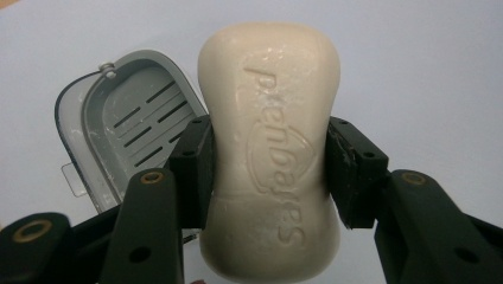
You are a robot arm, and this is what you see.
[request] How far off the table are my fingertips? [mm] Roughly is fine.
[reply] 101 millimetres.
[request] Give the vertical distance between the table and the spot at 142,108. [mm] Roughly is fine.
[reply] 30 millimetres.
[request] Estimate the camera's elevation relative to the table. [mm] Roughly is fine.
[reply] 206 millimetres.
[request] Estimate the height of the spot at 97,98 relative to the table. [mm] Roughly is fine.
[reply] 33 millimetres.
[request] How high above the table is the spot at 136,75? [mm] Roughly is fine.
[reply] 34 millimetres.
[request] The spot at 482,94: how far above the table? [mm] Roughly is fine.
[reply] 0 millimetres.
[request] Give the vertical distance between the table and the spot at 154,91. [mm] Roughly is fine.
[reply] 34 millimetres.
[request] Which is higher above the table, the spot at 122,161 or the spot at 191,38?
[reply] The spot at 122,161.
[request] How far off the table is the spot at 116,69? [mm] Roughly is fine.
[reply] 43 millimetres.
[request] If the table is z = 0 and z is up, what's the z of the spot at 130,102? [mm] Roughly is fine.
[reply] 29 millimetres.
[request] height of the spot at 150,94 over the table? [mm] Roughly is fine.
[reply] 33 millimetres.
